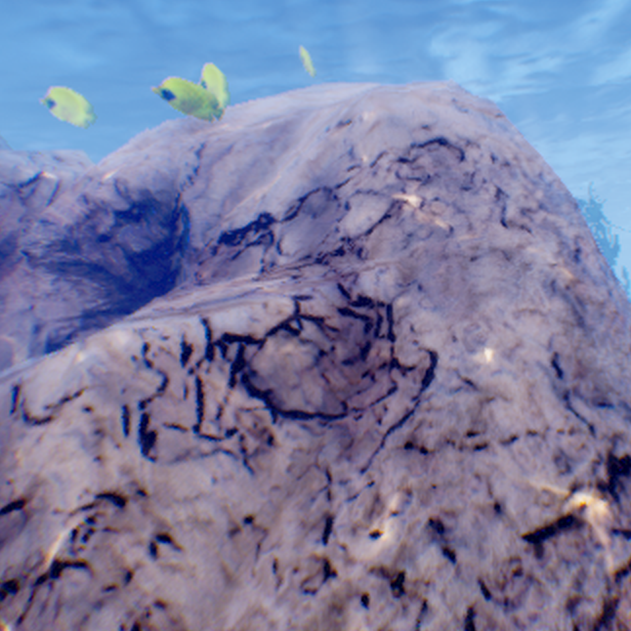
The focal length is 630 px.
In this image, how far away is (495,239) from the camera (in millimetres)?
3452

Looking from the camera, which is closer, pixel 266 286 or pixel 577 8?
pixel 266 286

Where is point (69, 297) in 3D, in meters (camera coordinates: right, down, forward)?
(-1.95, -0.19, 5.64)

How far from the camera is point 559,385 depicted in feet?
9.15

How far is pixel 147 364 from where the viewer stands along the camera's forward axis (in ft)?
10.1

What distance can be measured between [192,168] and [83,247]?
3.87 ft

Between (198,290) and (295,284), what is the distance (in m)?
0.97

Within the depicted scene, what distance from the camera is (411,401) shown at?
288 centimetres

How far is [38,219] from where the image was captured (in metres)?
5.71

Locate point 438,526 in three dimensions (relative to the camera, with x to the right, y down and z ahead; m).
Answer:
(0.48, 0.78, 2.42)

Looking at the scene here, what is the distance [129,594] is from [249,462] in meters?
0.64

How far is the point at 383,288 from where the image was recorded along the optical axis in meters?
3.38

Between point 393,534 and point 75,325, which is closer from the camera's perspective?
point 393,534

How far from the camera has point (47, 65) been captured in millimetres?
18105

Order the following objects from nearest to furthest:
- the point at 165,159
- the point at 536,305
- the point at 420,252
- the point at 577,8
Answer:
the point at 536,305
the point at 420,252
the point at 165,159
the point at 577,8

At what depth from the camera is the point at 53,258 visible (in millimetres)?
5680

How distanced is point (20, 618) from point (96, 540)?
0.32 metres

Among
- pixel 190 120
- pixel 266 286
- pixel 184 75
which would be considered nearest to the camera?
pixel 266 286

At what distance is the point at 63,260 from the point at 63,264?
0.03 metres

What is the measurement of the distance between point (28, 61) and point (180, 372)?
17810 millimetres

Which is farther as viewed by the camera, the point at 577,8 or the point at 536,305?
the point at 577,8

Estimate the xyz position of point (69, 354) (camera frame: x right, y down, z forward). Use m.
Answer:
(-1.07, 0.15, 3.12)

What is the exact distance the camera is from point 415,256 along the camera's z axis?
11.4 feet
